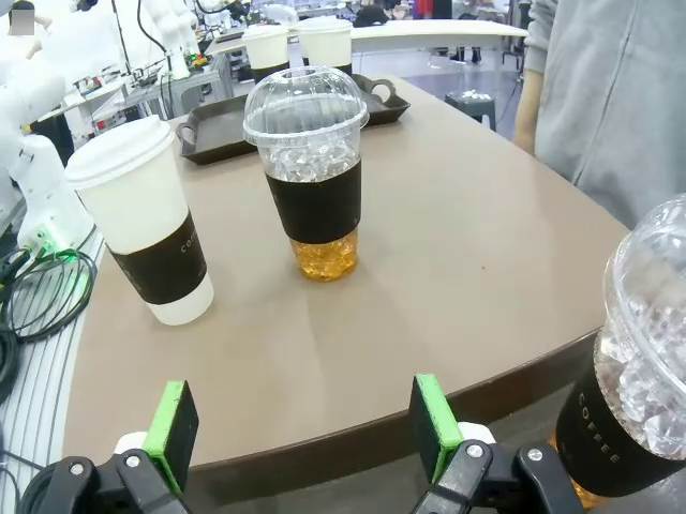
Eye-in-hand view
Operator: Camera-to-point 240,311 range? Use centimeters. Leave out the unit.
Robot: 32.8
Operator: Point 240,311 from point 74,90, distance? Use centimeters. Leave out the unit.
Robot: 224.6
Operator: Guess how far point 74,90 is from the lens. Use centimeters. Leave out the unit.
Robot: 168.0
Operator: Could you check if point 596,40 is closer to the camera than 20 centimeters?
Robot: no
